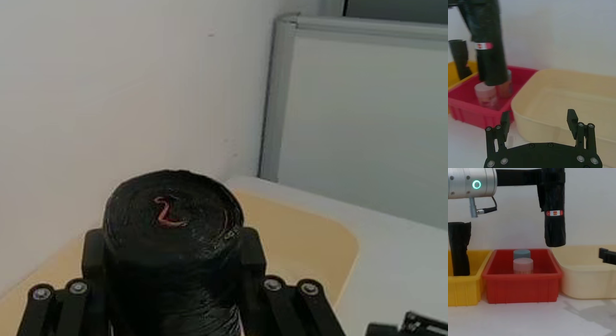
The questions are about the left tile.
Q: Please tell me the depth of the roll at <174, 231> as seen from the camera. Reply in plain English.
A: The image puts the roll at <174, 231> at a depth of 14.9 centimeters.
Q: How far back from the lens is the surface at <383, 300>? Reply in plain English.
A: The surface at <383, 300> lies at roughly 59.2 centimeters from the camera.
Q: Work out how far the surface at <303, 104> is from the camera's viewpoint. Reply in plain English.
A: From the viewpoint of this photo, the surface at <303, 104> is 95.4 centimeters away.
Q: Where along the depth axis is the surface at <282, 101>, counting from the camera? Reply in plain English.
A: From the lens, the surface at <282, 101> is about 95.8 centimeters away.
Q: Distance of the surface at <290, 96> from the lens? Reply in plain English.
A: The depth of the surface at <290, 96> is 95.6 centimeters.
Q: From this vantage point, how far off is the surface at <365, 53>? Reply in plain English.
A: In camera coordinates, the surface at <365, 53> has a depth of 89.6 centimeters.
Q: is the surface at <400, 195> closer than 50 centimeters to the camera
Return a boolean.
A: False
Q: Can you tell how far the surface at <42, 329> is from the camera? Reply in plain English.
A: The surface at <42, 329> appears at a camera distance of 13.3 centimeters.
